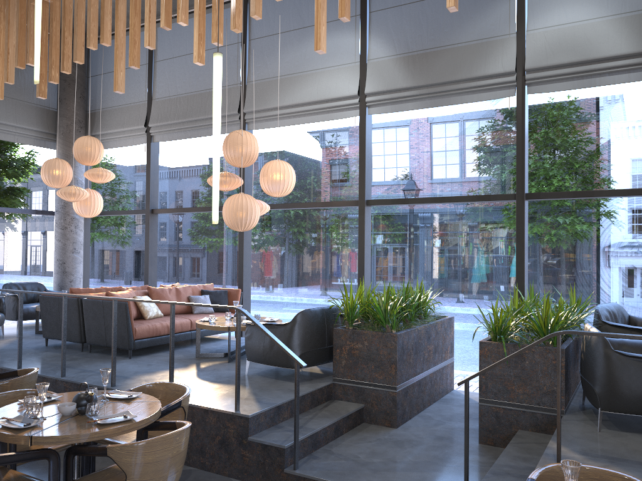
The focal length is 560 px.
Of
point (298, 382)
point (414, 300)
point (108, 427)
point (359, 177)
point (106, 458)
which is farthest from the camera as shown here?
point (359, 177)

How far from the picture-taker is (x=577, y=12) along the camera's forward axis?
6272 mm

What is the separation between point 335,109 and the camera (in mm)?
7806

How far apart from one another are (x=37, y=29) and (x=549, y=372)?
4.94m

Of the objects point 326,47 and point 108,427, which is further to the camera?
point 326,47

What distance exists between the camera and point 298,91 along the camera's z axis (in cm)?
811

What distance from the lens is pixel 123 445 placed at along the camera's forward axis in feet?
10.4

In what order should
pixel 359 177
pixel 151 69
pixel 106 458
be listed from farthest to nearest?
1. pixel 151 69
2. pixel 359 177
3. pixel 106 458

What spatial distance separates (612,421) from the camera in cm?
438

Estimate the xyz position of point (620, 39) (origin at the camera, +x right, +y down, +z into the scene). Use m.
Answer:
(3.24, -2.17, 6.02)

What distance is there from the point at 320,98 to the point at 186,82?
2.72 meters

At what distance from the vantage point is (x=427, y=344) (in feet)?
19.8

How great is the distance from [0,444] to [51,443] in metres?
0.63

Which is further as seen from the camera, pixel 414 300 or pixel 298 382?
pixel 414 300

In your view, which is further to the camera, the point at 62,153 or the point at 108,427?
the point at 62,153

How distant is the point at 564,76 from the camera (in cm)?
631

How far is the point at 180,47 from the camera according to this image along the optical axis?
30.8ft

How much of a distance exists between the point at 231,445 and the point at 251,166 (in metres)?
5.08

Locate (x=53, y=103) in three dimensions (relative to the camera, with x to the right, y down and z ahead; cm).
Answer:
(-499, -256, 1037)

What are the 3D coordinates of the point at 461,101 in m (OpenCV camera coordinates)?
(1.75, -1.73, 6.93)

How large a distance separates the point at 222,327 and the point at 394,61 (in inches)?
162

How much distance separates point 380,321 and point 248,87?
4.77 m

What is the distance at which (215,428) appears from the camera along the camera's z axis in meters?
4.63
